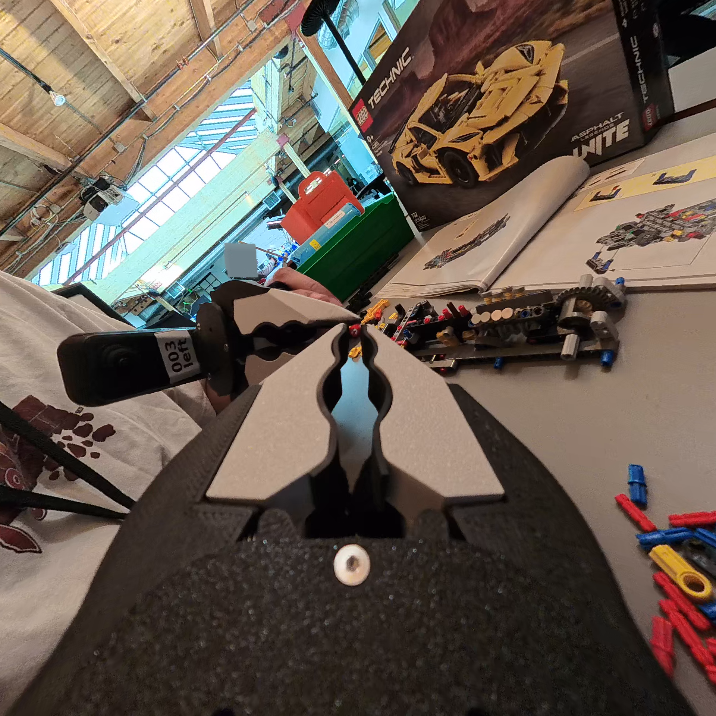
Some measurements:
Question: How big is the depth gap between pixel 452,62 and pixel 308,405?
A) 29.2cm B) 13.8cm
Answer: A

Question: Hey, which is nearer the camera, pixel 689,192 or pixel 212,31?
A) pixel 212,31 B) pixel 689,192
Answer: B

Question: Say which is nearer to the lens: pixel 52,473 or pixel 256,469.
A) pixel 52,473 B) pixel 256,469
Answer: B

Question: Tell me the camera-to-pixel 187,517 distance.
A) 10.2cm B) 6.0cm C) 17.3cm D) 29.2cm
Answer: B

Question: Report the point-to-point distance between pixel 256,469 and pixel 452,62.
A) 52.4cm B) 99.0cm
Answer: A

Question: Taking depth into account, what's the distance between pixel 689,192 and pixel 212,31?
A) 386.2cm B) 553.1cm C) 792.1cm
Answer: B

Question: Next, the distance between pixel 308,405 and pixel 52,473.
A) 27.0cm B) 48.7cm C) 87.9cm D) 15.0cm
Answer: A

